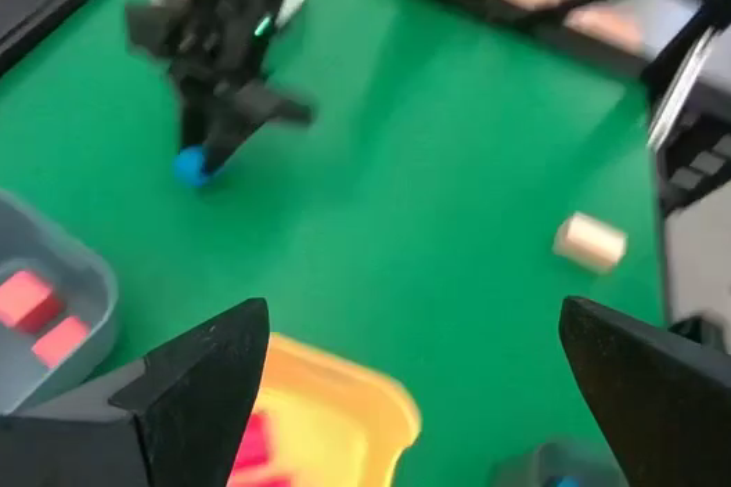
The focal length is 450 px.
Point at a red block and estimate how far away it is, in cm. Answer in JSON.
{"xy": [22, 305], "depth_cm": 30.7}
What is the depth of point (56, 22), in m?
0.467
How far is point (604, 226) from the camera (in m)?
0.521
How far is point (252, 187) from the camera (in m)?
0.434
